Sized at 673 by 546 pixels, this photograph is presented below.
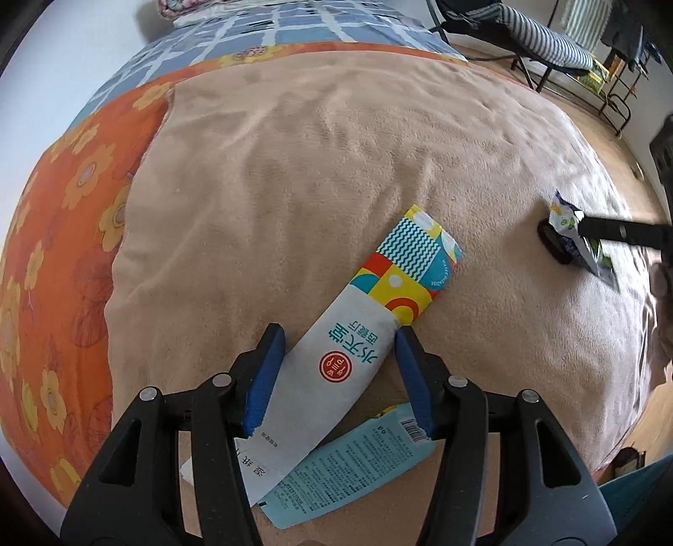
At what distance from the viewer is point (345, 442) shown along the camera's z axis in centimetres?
9.8

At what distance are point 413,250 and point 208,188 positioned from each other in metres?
0.14

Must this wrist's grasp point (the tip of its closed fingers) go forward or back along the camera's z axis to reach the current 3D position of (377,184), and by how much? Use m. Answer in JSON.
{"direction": "forward", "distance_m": 0.029}

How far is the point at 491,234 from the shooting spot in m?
0.15

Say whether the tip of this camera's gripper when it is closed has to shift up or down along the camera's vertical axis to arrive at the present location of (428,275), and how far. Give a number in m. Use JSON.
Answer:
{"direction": "up", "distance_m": 0.030}

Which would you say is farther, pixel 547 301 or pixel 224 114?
pixel 224 114

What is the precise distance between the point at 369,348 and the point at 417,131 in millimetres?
170

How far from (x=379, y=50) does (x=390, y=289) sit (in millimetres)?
375

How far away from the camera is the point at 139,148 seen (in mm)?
196

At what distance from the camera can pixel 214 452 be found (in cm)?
4.5

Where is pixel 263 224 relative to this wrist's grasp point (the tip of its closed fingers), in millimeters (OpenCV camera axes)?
(-43, -59, 16)

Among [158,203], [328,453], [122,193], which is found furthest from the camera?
[122,193]

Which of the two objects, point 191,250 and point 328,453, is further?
point 191,250

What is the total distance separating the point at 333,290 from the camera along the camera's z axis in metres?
0.13

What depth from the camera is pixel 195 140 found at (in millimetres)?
174

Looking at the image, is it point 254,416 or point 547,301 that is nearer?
point 254,416

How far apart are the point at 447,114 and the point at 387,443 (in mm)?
261

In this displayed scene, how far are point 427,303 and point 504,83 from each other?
395mm

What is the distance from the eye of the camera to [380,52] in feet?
0.79

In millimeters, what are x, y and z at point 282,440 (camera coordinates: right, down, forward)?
(-26, 80, 98)

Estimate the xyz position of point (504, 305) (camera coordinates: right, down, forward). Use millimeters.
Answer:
(102, 25, 135)

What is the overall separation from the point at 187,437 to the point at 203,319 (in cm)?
7.0

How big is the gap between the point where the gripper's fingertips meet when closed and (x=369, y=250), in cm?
4.8

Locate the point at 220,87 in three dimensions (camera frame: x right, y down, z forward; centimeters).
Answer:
(-12.1, -18.4, 20.1)

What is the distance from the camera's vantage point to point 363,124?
0.595 ft

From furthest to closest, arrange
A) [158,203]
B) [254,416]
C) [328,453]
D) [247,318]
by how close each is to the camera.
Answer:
[158,203]
[247,318]
[328,453]
[254,416]

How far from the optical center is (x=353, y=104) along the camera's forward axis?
7.52 inches
